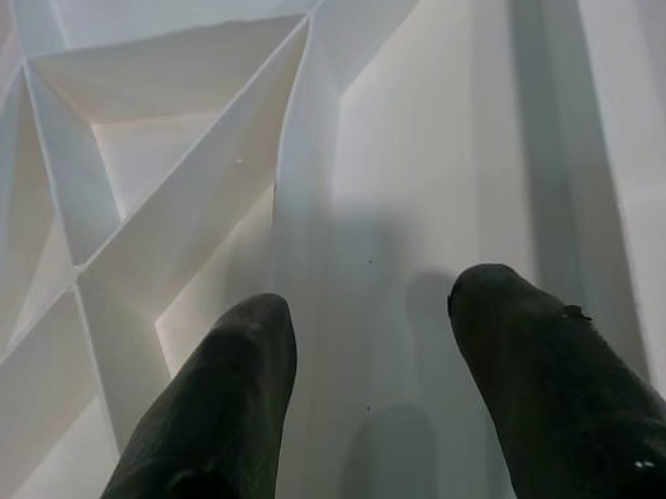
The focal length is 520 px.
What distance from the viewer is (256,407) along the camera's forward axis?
0.068 meters

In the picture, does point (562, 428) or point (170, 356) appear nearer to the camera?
point (562, 428)

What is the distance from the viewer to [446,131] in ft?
0.541

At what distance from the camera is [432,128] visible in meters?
0.166

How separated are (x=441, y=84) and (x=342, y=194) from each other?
2.09 inches

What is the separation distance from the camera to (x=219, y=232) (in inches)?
6.20

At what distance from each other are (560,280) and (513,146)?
4.7 cm

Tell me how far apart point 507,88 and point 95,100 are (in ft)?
0.488

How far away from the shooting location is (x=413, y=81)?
17.7cm

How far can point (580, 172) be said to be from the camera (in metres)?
0.145

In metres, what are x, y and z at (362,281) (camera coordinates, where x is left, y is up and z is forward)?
(-0.008, -0.010, 0.149)

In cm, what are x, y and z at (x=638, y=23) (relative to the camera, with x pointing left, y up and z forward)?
(-9.5, 7.0, 15.8)

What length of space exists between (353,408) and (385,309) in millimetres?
28

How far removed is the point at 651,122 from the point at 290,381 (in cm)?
12.7

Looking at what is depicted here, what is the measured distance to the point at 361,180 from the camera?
163mm

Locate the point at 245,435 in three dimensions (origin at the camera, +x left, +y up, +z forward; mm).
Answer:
(11, -23, 63)

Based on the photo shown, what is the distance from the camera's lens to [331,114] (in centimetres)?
17.4

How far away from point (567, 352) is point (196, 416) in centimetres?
4.9

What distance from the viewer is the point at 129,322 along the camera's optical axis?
0.140 m

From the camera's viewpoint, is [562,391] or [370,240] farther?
[370,240]

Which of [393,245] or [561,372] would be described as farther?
[393,245]
